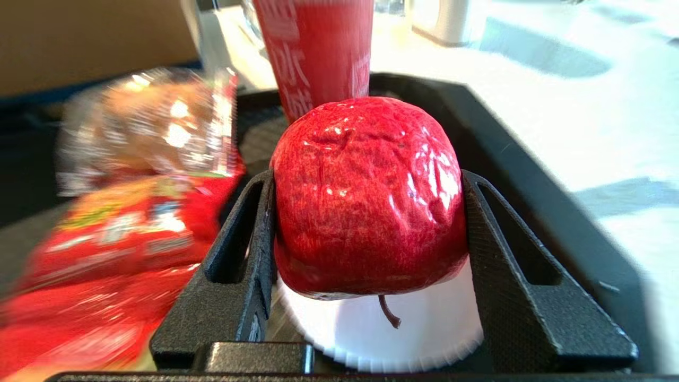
Depth estimate for the white paper cup @ <391, 332>, please. (in centimeters)
Answer:
about 16.4 cm
What distance separates the point at <355, 307> from the camera? (in centimeters)
Answer:
about 17.2 cm
What is the distance between the point at <216, 164> and the white paper cup @ <391, 332>, measured point to point? (in centimeters)
Answer:
about 13.9 cm
For this image, determine the depth of the point at <156, 244>. (in centimeters)
Answer:
about 16.5 cm
need distance the point at <97, 306> to the point at <58, 117>
(in centimeters)
Answer:
about 25.0 cm
does the point at <216, 164> sit further than 40 cm away from the lens
Return a boolean.
Answer:
false
